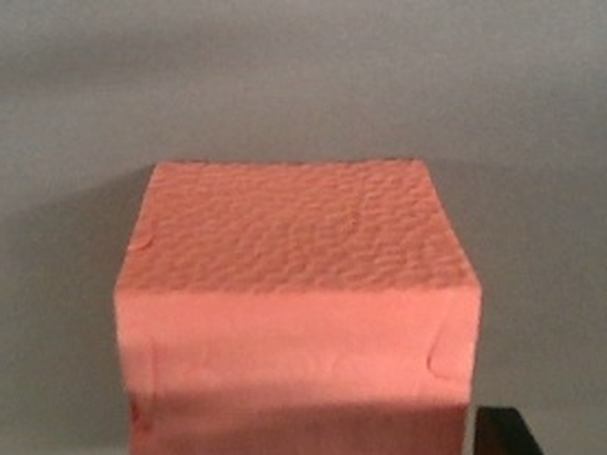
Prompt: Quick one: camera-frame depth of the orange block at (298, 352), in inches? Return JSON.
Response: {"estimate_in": 5.4}

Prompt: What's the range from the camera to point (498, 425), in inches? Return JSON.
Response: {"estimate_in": 5.8}

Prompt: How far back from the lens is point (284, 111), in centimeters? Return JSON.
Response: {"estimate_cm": 18.1}

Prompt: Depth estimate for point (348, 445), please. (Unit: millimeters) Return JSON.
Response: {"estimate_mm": 144}

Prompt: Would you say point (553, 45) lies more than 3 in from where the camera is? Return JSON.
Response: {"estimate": true}

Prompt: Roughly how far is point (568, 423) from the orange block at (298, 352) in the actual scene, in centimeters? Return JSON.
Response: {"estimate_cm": 10.8}

